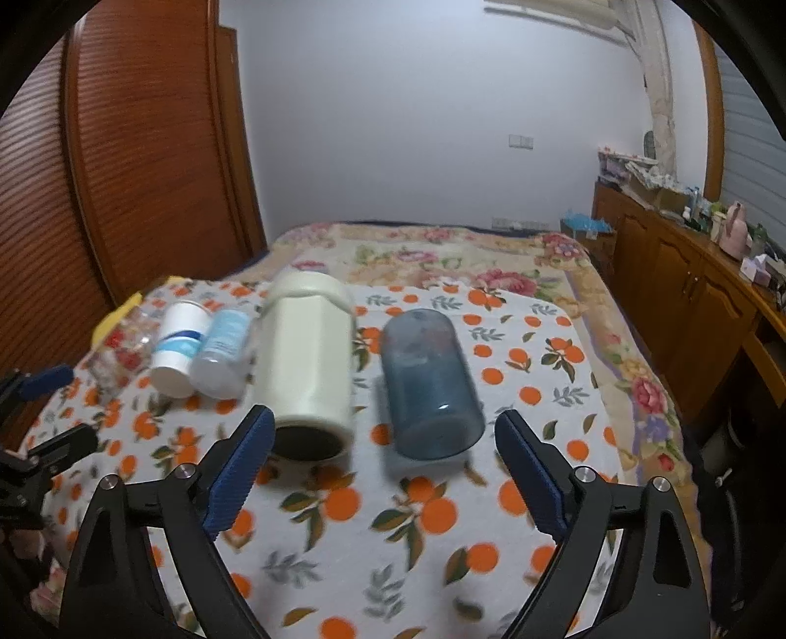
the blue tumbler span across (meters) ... 0.057
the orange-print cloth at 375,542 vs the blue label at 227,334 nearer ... orange-print cloth
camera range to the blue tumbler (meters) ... 0.178
